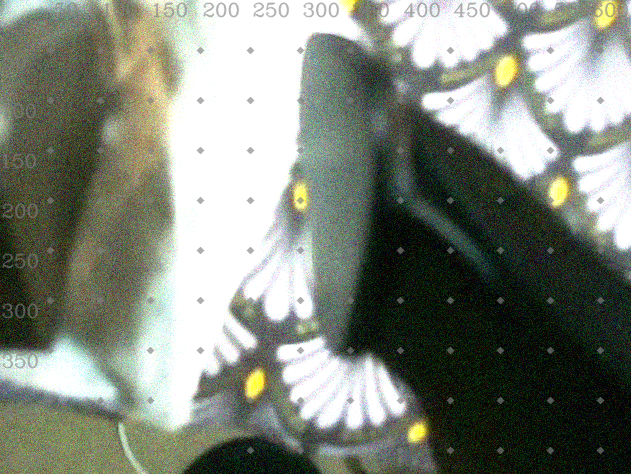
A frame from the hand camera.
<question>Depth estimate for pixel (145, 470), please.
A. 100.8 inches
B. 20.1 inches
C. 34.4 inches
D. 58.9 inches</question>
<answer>C</answer>
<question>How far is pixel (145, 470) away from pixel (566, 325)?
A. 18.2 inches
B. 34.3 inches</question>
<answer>B</answer>
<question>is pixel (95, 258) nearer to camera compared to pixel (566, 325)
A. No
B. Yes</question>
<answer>A</answer>
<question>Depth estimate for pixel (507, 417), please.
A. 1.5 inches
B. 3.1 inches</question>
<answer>B</answer>
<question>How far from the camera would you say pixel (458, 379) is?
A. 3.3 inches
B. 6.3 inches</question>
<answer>A</answer>
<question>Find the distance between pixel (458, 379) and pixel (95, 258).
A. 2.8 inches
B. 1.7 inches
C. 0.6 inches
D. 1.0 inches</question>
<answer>A</answer>
